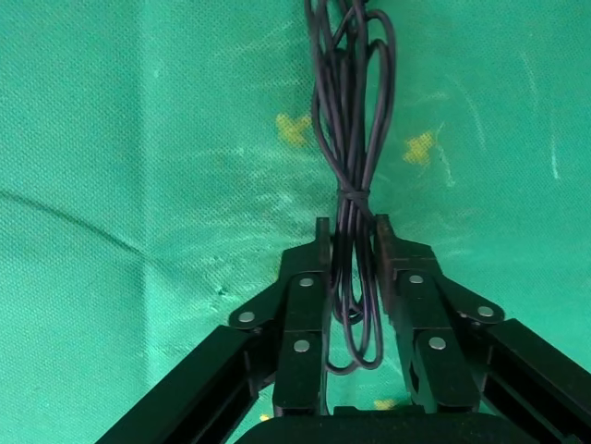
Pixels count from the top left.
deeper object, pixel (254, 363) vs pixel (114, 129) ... pixel (114, 129)
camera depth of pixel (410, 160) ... 17.2 cm
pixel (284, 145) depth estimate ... 16.2 cm
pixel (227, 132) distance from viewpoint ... 15.8 cm
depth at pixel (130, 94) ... 15.0 cm
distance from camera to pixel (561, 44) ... 16.5 cm
